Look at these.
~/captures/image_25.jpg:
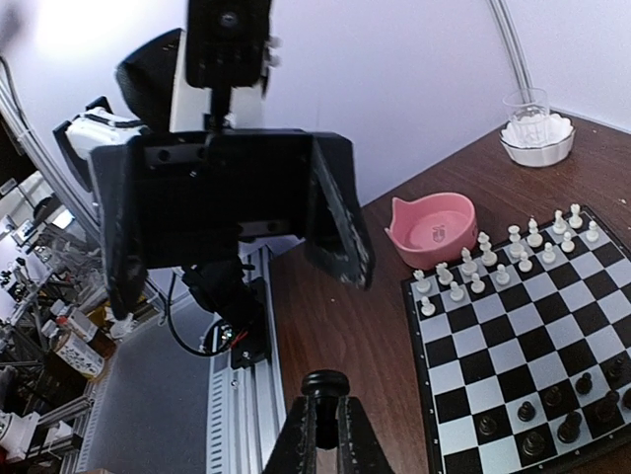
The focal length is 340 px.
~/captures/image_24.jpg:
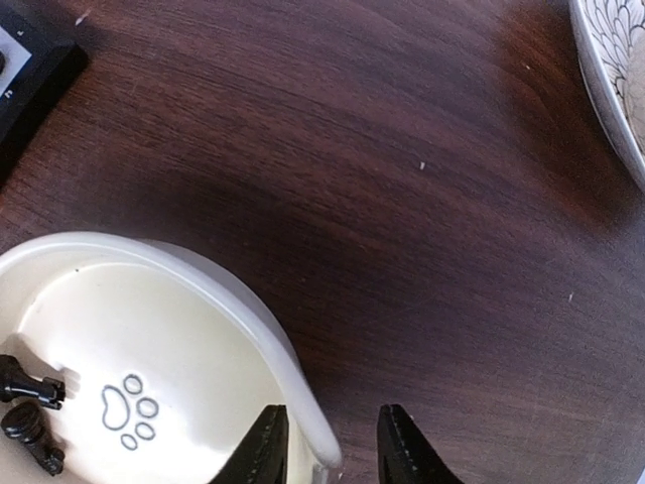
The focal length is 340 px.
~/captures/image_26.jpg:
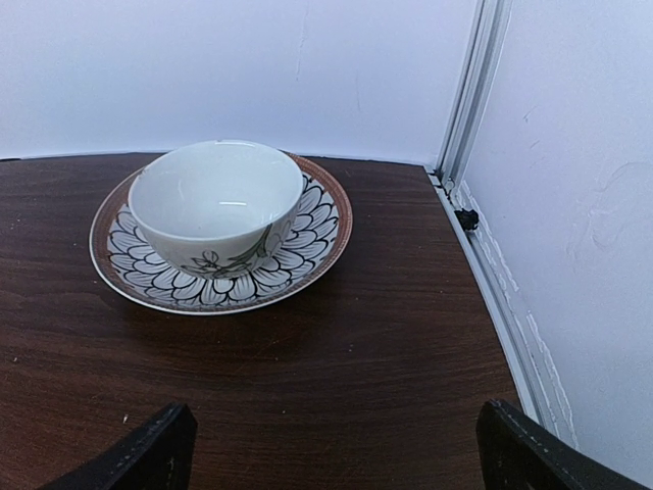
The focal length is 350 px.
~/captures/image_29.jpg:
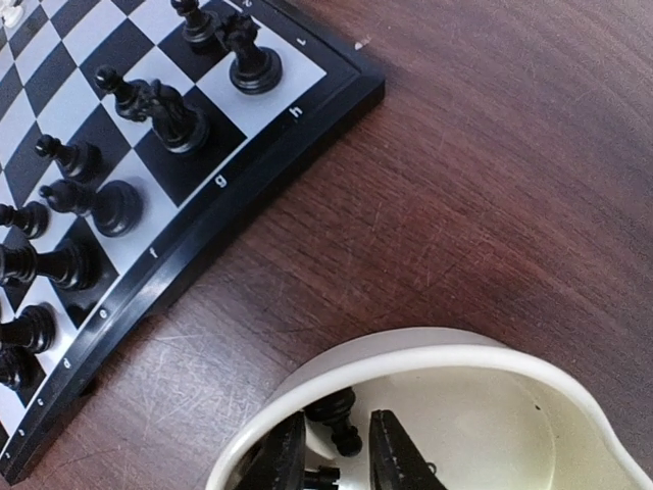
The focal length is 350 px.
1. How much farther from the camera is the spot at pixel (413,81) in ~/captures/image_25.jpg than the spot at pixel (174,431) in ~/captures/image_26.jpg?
536 millimeters
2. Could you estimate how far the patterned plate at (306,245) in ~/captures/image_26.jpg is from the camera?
263 millimeters
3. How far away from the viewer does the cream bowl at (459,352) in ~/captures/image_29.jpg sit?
69 millimeters
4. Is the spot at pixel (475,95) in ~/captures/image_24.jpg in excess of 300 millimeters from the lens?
no
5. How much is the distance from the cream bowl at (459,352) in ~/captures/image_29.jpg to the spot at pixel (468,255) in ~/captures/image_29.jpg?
49 millimeters
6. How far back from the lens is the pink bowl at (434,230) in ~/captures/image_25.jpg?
480 millimeters
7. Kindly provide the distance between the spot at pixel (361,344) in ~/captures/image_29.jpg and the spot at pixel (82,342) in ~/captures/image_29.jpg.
101 millimeters
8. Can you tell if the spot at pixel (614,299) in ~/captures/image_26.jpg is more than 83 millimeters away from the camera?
yes
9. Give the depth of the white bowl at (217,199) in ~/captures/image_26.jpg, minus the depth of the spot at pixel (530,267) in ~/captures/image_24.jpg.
117 millimeters
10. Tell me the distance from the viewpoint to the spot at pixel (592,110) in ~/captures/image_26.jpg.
205 millimeters
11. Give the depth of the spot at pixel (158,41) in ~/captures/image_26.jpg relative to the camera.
323 millimeters
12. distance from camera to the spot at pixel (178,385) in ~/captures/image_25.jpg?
497 millimeters
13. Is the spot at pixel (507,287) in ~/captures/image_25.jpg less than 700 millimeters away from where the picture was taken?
yes
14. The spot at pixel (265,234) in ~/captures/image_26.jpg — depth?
191 millimeters
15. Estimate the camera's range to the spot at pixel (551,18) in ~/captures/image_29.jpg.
115 millimeters
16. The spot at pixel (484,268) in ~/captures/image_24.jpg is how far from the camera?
132 millimeters
